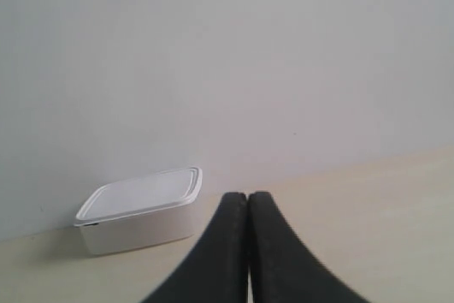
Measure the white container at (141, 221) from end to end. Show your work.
Real span ≈ 18.6 cm
Edges: (75, 226), (196, 201)
Span in the image = √((196 - 75)² + (226 - 201)²) = 124 px
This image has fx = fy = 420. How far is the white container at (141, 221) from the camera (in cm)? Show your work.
Depth = focal length × real span / span in the image = 420 × 18.6 / 124 = 63.0 cm
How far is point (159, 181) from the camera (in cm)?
71.0
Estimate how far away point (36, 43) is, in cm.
66.6
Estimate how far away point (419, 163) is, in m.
0.718
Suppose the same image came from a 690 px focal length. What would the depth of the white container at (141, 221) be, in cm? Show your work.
Depth = focal length × real span / span in the image = 690 × 18.6 / 124 = 103.5 cm
